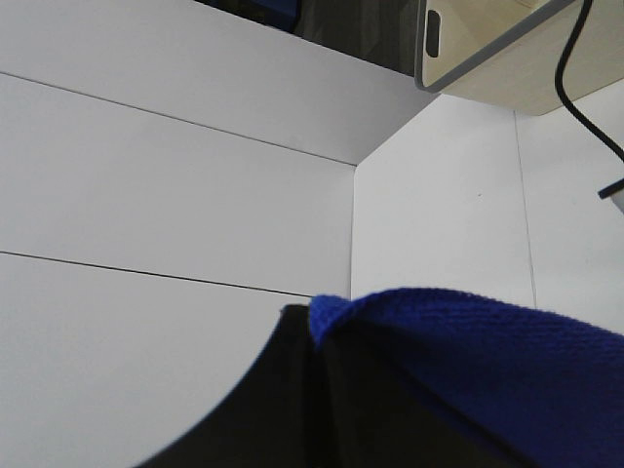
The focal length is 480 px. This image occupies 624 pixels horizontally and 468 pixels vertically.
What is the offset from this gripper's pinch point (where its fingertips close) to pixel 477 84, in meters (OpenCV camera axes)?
(0.228, -0.207, 0.541)

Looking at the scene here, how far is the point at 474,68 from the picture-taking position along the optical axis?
0.622m

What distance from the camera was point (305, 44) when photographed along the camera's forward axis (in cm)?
142.0

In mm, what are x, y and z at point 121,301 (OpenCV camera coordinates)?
(-390, 184, 1000)

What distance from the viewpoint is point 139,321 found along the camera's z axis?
1.002 meters

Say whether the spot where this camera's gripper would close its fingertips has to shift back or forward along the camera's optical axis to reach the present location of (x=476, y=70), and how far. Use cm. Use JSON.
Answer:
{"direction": "forward", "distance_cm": 50.8}

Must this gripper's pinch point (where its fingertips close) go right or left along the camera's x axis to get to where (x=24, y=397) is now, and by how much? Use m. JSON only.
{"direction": "left", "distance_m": 0.516}

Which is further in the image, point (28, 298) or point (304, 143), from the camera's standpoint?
point (304, 143)

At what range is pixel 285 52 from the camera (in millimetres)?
1380

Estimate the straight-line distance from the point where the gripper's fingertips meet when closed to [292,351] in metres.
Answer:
0.030

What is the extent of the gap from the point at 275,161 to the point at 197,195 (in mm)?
227

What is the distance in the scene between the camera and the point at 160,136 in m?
1.153

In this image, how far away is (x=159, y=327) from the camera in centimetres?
101.3

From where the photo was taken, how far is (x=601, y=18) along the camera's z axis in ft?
1.698

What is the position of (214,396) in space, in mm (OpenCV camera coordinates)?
(-200, 385, 1016)

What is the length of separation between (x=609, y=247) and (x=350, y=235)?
0.702m

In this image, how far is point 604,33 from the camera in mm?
544

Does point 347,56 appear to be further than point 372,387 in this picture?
Yes

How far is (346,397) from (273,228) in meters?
1.112

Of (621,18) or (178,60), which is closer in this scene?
(621,18)

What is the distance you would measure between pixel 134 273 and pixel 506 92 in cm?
79.5

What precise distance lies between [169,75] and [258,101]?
234 mm

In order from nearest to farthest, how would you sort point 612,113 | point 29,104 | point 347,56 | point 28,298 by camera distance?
point 612,113 → point 28,298 → point 29,104 → point 347,56

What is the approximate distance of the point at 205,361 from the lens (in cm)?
102.8

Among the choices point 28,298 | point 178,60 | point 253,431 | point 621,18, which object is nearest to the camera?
point 253,431

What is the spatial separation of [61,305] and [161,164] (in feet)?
1.221

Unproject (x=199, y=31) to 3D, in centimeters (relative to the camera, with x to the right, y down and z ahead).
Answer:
(-29.6, -48.3, 129.2)
